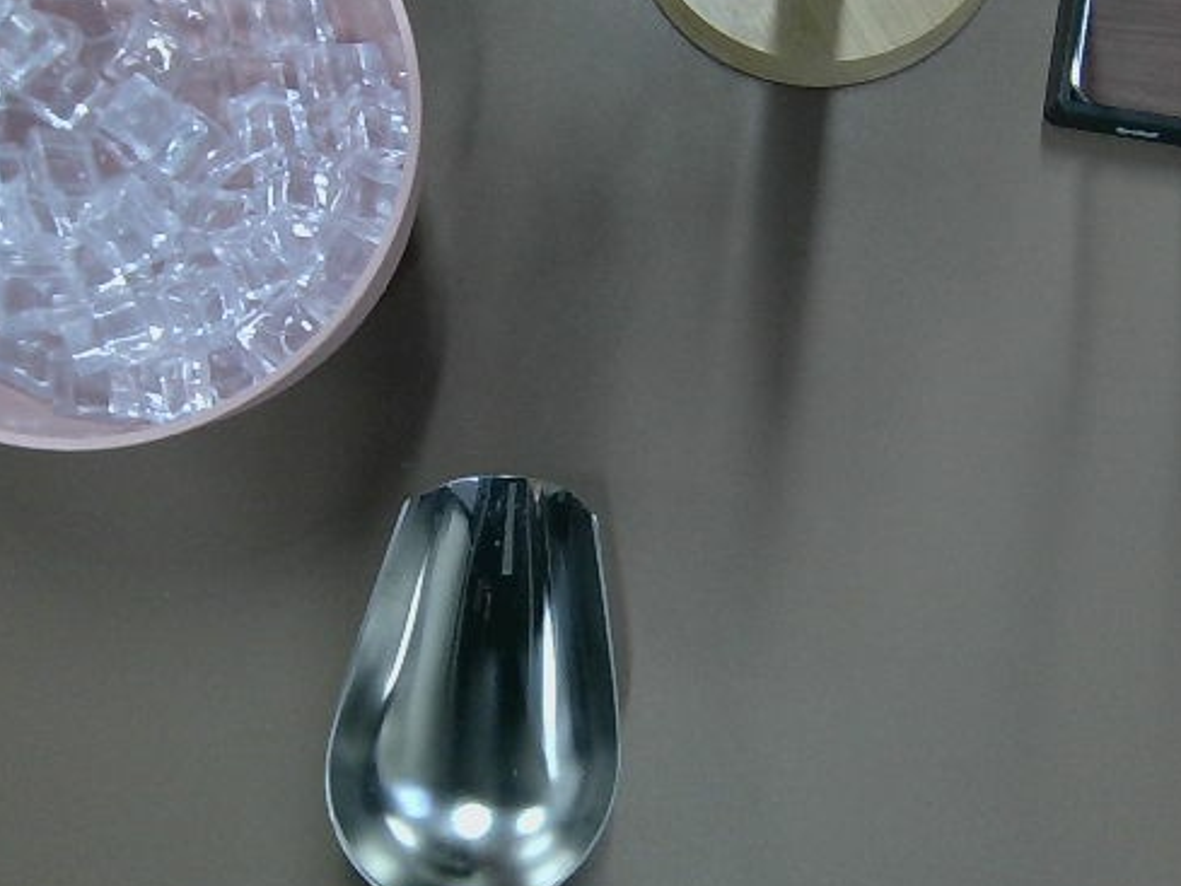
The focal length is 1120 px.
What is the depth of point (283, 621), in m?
0.41
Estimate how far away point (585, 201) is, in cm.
42.8
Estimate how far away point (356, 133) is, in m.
0.38
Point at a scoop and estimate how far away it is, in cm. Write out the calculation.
Pixel: (474, 723)
Edge pixels: (332, 735), (617, 735)
Size in the image = 617 - 332 = 285 px
True size ~ 9.5 cm
Depth = focal length * true size / size in the image = 1120 * 9.5 / 285 = 37.3 cm
